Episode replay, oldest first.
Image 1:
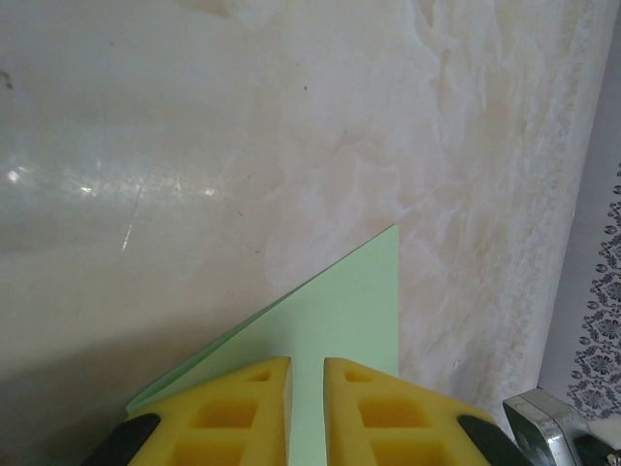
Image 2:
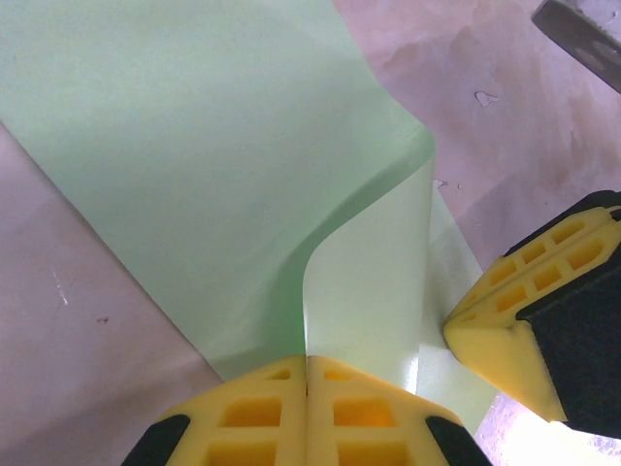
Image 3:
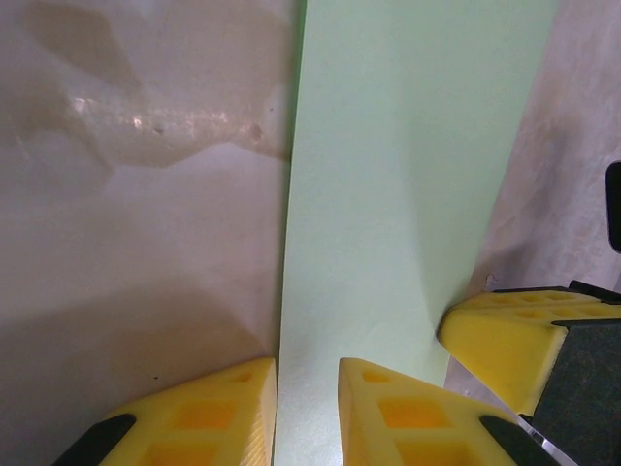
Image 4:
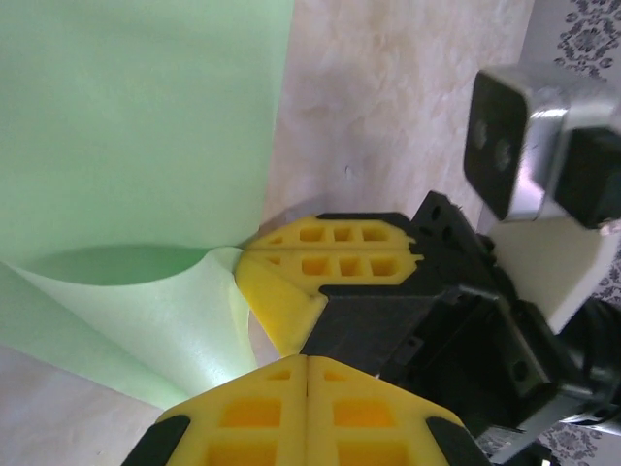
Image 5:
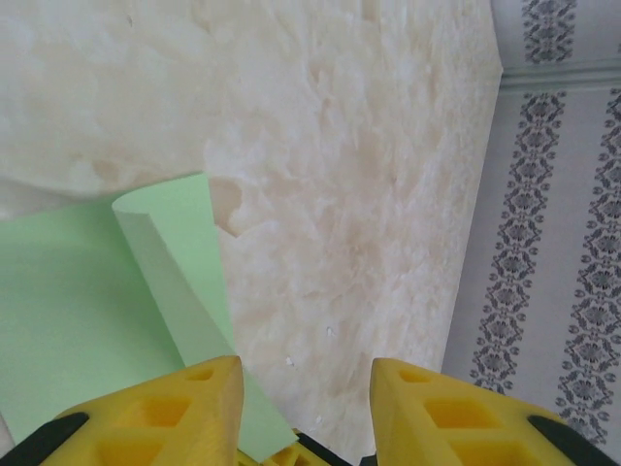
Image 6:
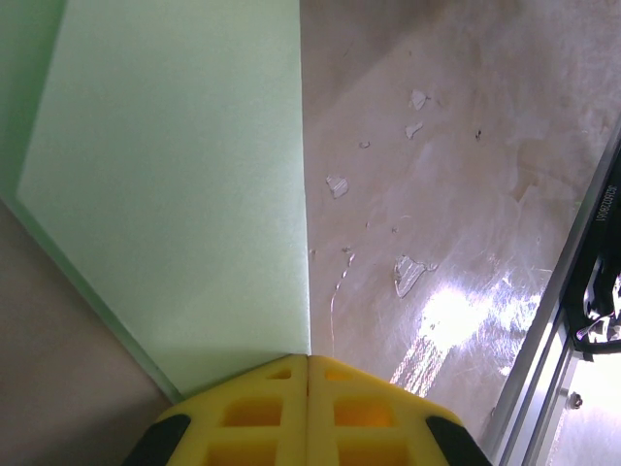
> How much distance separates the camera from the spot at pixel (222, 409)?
approximately 6.7 centimetres
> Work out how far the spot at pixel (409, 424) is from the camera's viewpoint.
approximately 6.2 centimetres
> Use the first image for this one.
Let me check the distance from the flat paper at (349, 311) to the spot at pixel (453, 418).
approximately 5.7 centimetres
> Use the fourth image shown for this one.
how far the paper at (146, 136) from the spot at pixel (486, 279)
approximately 11.9 centimetres
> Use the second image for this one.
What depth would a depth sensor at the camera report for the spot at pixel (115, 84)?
approximately 8.8 centimetres
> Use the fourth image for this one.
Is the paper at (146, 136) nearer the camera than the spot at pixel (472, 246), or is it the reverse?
the paper at (146, 136)
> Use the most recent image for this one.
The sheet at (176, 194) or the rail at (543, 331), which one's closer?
the sheet
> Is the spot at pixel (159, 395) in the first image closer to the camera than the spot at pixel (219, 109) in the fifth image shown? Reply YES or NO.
YES
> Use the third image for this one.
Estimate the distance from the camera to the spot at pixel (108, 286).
approximately 6.1 centimetres
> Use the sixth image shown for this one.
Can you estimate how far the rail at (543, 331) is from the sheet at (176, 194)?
approximately 22.8 centimetres
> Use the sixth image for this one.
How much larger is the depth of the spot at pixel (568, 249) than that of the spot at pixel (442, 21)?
approximately 11.0 centimetres
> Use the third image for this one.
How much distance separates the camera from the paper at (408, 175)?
approximately 10.5 centimetres
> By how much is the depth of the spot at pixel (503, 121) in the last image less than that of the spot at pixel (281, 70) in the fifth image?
4.0 centimetres
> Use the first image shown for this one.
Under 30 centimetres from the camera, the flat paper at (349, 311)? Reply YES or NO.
YES
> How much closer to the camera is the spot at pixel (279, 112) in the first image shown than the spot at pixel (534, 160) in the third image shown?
8.2 centimetres
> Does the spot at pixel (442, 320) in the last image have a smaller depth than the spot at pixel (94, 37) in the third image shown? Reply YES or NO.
NO
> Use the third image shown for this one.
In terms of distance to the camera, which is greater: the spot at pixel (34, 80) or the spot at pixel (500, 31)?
the spot at pixel (500, 31)
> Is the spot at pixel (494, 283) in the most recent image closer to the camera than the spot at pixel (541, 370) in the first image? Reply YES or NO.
YES
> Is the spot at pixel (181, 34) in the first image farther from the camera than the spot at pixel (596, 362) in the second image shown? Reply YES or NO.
NO
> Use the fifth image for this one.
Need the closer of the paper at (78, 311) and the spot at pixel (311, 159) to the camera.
the paper at (78, 311)
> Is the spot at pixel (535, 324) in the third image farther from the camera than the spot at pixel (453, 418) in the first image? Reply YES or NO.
YES
